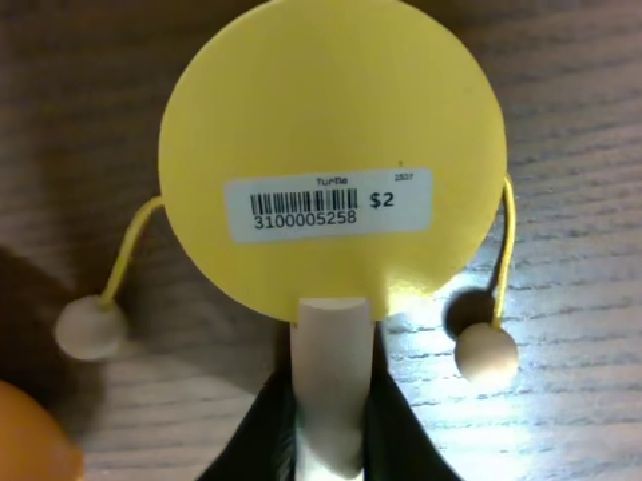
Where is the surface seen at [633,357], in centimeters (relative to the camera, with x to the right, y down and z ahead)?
(6.5, 2.4, 8.9)

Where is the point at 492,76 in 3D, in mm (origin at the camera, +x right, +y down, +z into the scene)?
(26, -24, 64)

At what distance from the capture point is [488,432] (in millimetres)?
100

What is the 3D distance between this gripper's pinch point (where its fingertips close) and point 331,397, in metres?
0.020

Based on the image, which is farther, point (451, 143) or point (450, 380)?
point (450, 380)

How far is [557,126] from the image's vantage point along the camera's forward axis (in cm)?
6.7

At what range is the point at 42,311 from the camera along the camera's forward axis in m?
0.087

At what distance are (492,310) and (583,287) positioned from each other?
0.017 m

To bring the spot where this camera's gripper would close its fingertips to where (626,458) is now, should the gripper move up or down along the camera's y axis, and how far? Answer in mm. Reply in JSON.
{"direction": "down", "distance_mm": 20}

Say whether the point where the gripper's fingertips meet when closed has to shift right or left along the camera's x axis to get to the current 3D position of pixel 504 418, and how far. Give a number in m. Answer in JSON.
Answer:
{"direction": "right", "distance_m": 0.042}

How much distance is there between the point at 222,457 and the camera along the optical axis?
0.060 metres

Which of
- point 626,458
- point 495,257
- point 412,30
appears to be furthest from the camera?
point 626,458

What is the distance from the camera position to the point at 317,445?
79 mm

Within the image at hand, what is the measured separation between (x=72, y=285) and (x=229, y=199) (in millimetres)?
43

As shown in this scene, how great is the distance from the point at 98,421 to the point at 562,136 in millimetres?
113

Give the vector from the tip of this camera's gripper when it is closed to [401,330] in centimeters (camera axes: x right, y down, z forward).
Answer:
(1.6, -1.6, -0.9)

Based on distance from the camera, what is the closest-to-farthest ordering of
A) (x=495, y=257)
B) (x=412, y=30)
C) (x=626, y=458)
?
(x=412, y=30) → (x=495, y=257) → (x=626, y=458)

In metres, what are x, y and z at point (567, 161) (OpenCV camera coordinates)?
(0.040, -0.013, 0.070)

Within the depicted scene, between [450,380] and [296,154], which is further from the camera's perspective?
[450,380]

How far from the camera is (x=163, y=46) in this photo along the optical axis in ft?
0.208

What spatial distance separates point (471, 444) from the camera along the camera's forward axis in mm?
102

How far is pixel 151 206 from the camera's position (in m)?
0.075

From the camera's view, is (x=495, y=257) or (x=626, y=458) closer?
(x=495, y=257)

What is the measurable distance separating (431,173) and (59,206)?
6.3cm

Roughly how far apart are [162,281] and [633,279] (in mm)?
89

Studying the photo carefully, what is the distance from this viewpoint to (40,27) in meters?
0.063

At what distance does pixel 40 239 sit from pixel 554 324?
9.9cm
